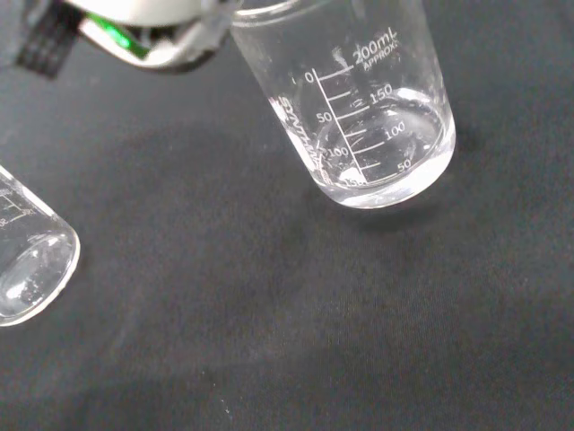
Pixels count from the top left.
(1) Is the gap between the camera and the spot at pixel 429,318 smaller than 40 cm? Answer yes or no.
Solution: yes
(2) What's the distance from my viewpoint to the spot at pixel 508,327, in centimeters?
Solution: around 17.3 cm
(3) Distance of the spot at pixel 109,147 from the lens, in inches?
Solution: around 13.8 in
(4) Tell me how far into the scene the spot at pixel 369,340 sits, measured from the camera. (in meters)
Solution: around 0.189 m
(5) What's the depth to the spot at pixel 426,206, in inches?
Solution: around 8.5 in
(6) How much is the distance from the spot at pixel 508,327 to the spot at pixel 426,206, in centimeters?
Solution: around 6.0 cm
